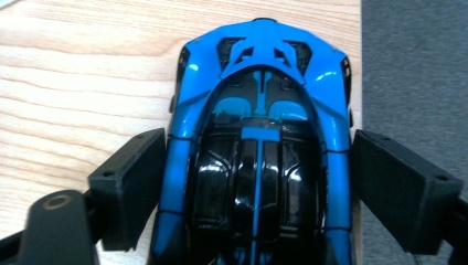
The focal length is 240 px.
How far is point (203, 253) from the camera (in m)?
0.071
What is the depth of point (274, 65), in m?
0.084
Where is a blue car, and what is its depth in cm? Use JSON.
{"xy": [254, 209], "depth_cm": 7.0}
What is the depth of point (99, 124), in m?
0.111
